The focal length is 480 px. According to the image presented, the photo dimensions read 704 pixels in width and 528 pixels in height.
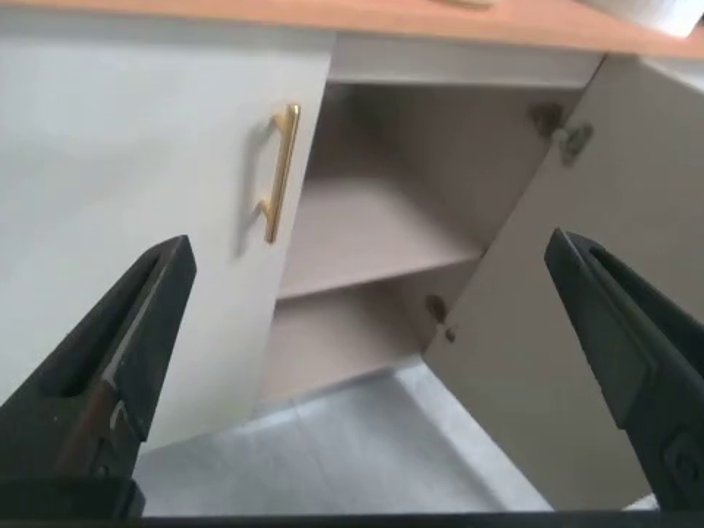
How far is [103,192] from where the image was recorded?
1.232 feet

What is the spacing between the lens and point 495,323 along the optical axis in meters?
0.813

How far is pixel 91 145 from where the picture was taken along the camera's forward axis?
0.343 m

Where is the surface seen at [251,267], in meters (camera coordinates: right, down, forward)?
(-0.113, 0.004, 0.531)

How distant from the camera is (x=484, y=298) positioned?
2.676 feet

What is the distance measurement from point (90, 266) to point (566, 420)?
0.712 metres

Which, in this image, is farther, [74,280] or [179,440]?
[179,440]

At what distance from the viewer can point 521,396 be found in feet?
2.666

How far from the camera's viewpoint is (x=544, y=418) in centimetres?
78.9

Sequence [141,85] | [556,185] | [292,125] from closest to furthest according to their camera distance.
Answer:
[141,85] → [292,125] → [556,185]

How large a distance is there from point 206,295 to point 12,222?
210mm

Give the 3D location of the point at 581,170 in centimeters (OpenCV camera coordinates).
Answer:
(30.4, -12.4, 63.9)

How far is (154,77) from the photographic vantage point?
328 mm

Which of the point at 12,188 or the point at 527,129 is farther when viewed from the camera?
the point at 527,129

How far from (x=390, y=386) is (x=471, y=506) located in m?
0.281

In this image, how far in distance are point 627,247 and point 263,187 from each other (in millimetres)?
468

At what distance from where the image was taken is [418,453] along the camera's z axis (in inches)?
37.97

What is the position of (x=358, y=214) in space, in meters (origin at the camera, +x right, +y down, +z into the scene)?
(0.010, -0.083, 0.801)

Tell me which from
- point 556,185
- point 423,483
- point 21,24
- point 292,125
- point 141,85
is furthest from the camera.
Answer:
point 423,483

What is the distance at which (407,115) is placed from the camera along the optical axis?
36.68 inches

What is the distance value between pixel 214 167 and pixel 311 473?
2.181 ft

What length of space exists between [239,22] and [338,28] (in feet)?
0.245
